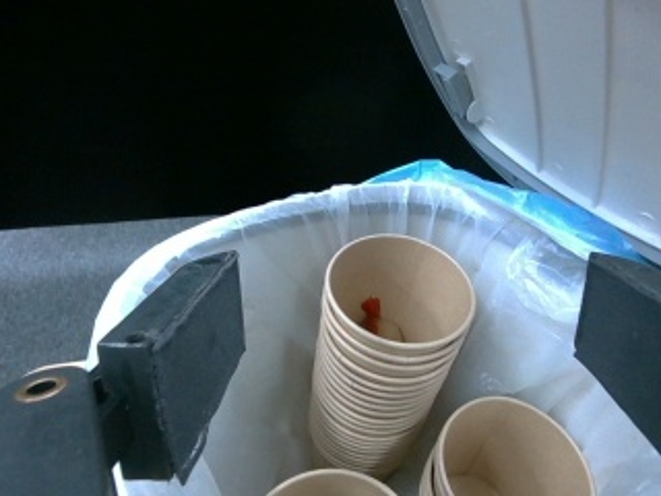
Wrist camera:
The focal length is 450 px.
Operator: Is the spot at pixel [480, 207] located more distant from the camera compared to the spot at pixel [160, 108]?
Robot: no
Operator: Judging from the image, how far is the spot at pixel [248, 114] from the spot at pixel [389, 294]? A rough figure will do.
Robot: 29 inches
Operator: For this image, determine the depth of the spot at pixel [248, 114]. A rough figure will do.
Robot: 36 inches
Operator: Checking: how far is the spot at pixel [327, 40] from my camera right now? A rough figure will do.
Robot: 32 inches
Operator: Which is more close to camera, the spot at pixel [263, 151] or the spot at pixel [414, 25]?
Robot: the spot at pixel [414, 25]
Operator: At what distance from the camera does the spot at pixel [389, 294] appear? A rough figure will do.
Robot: 10 inches
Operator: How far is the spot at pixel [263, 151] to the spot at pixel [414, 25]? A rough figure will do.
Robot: 31 inches
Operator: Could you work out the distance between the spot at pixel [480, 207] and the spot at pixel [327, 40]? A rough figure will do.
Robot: 26 inches
